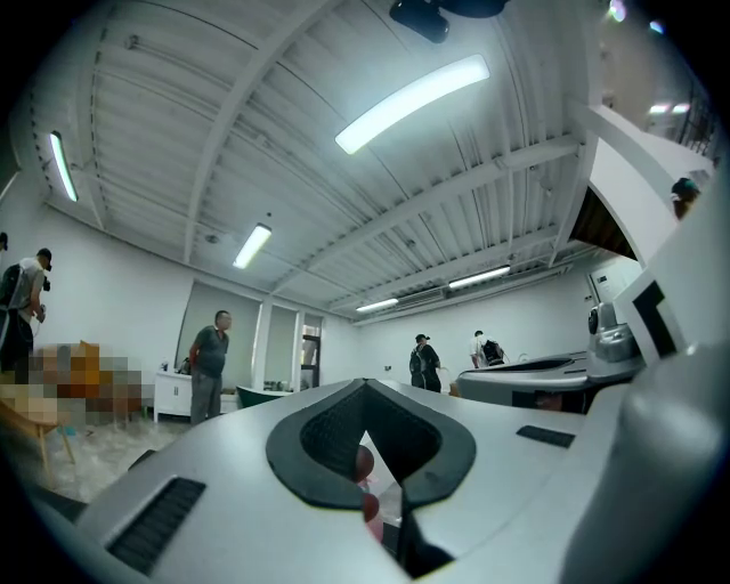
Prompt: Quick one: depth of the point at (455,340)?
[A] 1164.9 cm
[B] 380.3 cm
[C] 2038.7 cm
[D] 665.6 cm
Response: [B] 380.3 cm

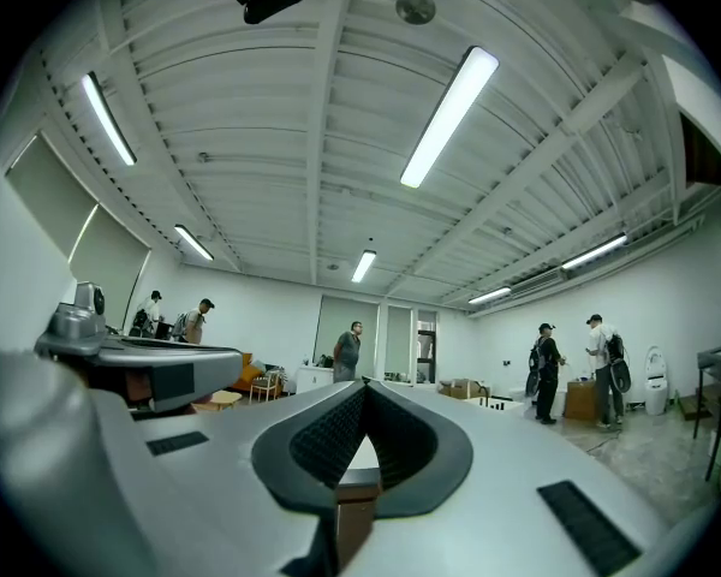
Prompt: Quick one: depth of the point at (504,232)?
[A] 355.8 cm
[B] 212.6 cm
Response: [B] 212.6 cm

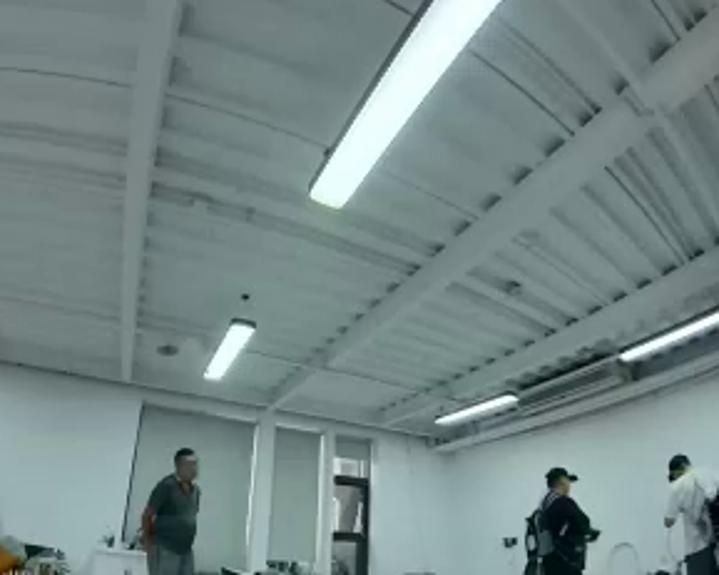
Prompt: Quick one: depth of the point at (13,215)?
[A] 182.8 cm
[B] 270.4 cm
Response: [A] 182.8 cm

